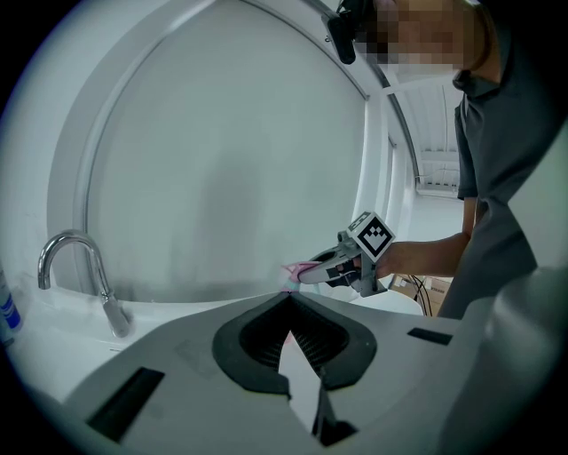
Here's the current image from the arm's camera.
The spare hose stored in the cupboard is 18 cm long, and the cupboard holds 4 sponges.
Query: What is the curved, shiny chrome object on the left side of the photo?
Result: A faucet
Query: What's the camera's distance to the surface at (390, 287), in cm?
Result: 212.0 cm.
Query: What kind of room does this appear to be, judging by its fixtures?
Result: A bathroom or washroom
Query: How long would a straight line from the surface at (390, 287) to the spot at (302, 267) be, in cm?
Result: 295.4 cm.
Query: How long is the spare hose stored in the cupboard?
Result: 18 cm
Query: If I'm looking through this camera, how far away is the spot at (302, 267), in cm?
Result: 26.8 cm.
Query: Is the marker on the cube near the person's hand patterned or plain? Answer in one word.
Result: Patterned
